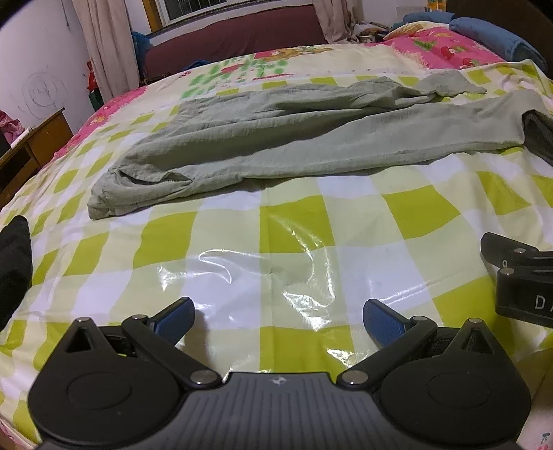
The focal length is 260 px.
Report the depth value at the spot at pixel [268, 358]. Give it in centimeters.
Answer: About 13.2 cm from the camera.
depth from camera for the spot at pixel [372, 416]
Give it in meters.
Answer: The depth is 0.044 m.
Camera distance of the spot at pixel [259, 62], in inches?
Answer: Somewhere near 29.8 in.
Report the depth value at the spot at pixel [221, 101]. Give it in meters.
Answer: I'd say 0.443 m.
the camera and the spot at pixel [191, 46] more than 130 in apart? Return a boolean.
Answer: False
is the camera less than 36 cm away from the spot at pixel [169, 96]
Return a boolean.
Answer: False
